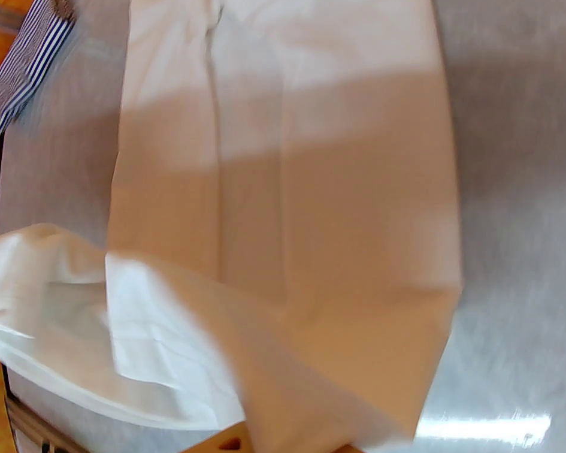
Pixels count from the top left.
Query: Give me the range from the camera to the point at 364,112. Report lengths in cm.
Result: It's about 24.9 cm away.
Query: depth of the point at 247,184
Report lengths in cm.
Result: Its depth is about 29.0 cm.
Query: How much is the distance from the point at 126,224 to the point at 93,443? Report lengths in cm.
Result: That's roughly 27.8 cm.
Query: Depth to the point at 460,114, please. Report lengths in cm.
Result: Roughly 21.9 cm.
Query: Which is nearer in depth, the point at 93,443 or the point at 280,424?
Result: The nearer one is the point at 280,424.
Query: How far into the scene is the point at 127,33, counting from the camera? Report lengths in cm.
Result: The point at 127,33 sits about 37.6 cm away.
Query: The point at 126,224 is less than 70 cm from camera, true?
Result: Yes
